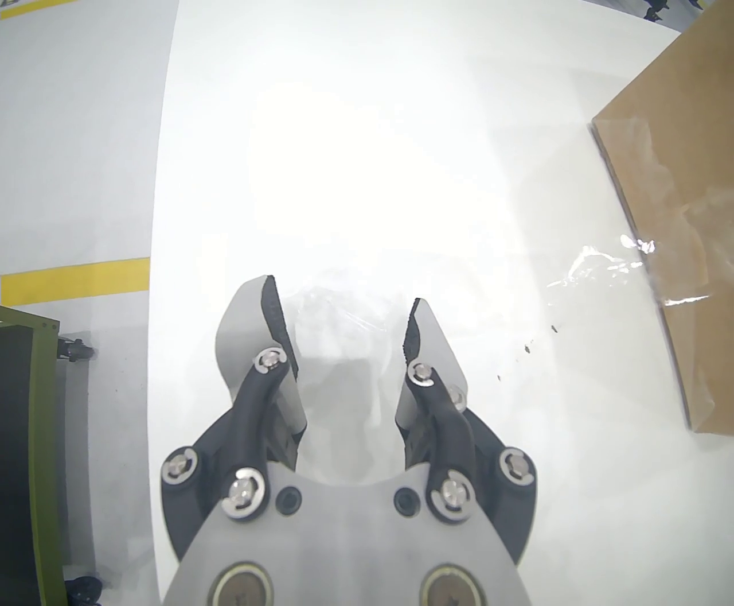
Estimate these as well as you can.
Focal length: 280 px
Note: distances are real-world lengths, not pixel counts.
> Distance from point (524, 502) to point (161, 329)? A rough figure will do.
about 16 cm
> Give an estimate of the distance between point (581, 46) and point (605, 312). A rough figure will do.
about 25 cm
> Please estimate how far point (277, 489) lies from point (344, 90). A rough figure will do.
about 22 cm
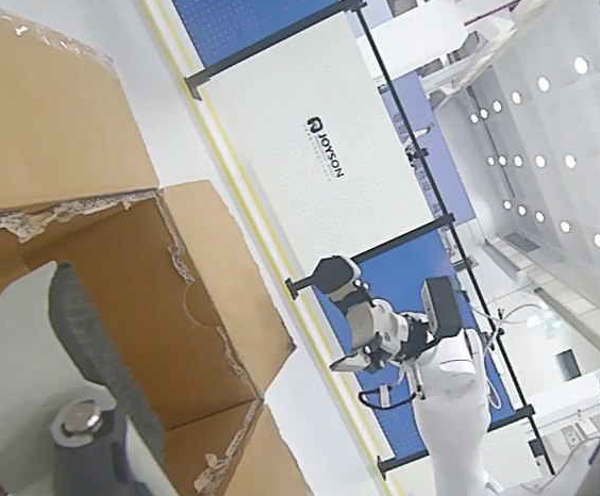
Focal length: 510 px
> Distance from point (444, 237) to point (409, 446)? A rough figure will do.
about 152 cm
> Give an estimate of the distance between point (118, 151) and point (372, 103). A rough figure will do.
about 284 cm
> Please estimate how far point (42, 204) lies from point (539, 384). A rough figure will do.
about 680 cm
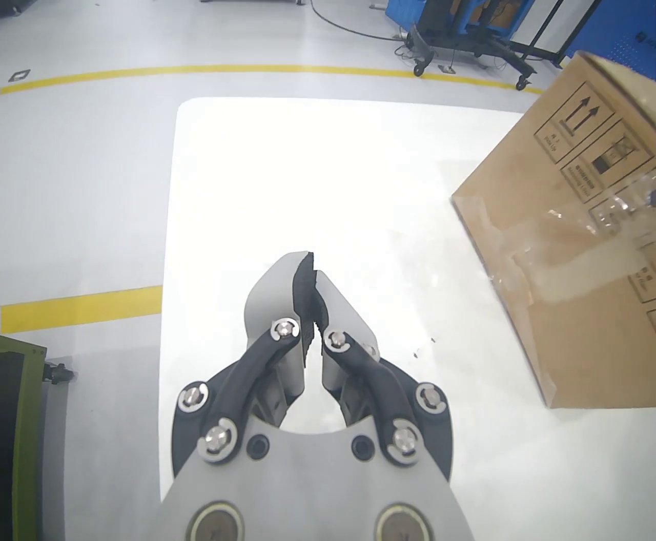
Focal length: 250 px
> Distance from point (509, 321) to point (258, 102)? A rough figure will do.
about 39 cm
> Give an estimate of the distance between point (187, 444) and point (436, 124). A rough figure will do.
about 45 cm
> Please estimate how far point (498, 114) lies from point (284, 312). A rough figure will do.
about 53 cm
